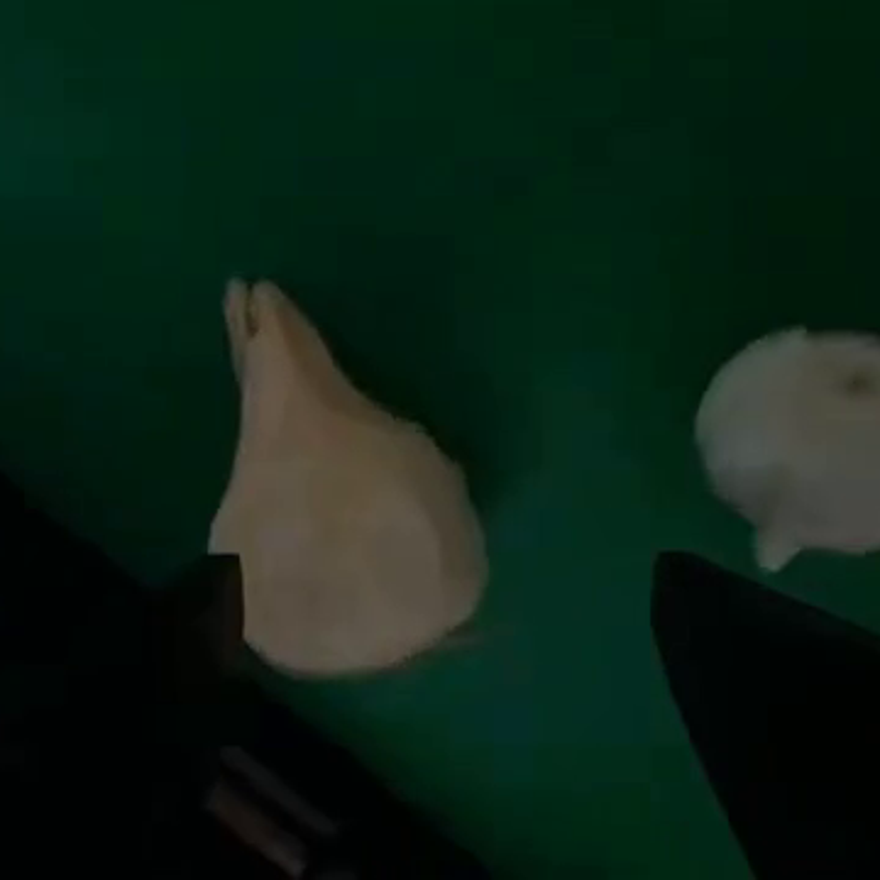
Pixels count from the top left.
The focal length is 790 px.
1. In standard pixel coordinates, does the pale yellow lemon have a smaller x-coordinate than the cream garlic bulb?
No
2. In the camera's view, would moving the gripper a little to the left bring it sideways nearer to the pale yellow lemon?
No
